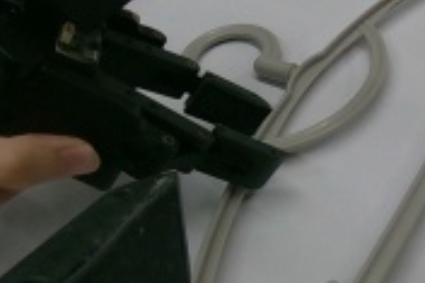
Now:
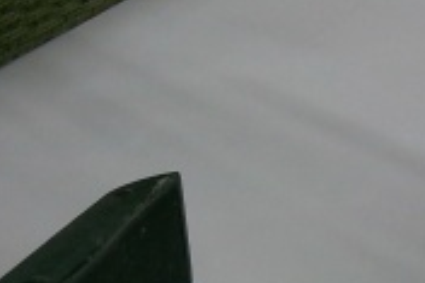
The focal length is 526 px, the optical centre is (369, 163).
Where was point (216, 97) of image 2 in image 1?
[222, 65]
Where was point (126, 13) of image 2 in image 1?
out of view
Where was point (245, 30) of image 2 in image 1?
out of view
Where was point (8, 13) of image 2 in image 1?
out of view
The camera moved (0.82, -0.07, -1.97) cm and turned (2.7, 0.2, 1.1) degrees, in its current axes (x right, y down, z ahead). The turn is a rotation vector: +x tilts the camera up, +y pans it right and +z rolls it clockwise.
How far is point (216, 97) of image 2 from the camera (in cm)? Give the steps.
In image 1: (222, 65)
Lens distortion: small
With the camera's turn undone = (222, 65) rotated by (-2.7, -0.2, -1.1) degrees = (220, 93)
Disparity in x = 220 − 216 = 4 px, too small to triangulate
Depth by eye ≈ 35.0 cm
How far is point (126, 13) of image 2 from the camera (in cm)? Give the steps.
In image 1: out of view, so can't triangulate
Depth by eye ≈ 43.2 cm
